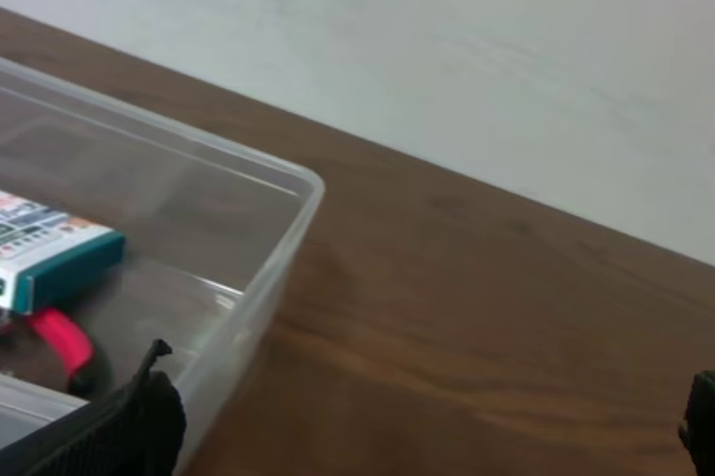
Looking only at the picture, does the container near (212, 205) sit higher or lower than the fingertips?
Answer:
higher
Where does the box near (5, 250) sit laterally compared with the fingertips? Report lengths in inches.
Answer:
left by 8.3 inches
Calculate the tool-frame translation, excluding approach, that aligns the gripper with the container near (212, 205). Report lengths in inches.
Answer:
left by 5.2 inches, then down by 2.0 inches
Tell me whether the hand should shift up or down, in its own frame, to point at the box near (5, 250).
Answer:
down
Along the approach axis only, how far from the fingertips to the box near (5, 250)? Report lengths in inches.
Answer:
6.1 inches
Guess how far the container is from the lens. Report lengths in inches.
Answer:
12.5 inches
